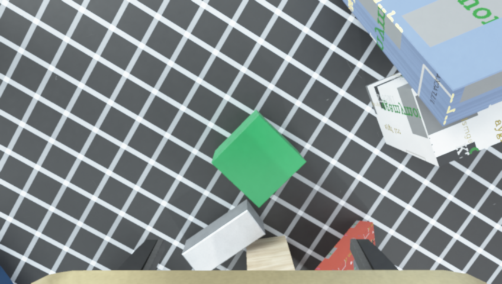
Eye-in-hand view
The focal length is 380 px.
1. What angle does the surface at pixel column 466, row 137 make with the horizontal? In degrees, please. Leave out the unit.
0
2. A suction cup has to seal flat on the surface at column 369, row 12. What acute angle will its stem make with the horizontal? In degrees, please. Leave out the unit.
0
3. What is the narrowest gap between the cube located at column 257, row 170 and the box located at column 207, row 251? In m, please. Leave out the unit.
0.011
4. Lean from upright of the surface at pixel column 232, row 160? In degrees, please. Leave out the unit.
90
